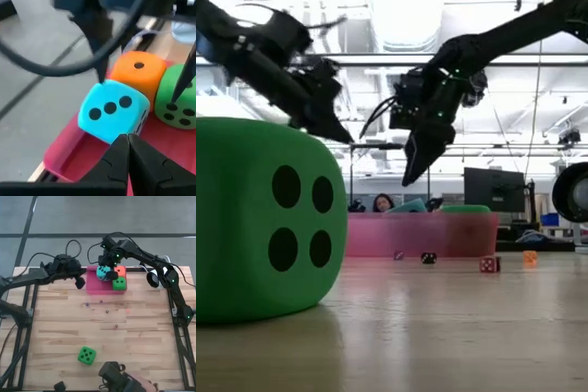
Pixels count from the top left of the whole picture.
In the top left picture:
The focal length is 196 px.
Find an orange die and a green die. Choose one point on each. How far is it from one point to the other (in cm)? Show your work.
Orange die: pixel (139, 72), depth ≈ 30.6 cm
Green die: pixel (187, 99), depth ≈ 27.4 cm
Gap across the image ≈ 7.7 cm
Depth gap = 30.6 - 27.4 = 3.2 cm
Straight-line distance = sqrt(gap across the image^2 + depth gap^2) = sqrt(7.7^2 + 3.2^2) = 8.3 cm
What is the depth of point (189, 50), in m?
0.462
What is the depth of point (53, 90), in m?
1.666
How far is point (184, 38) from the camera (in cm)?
48.0
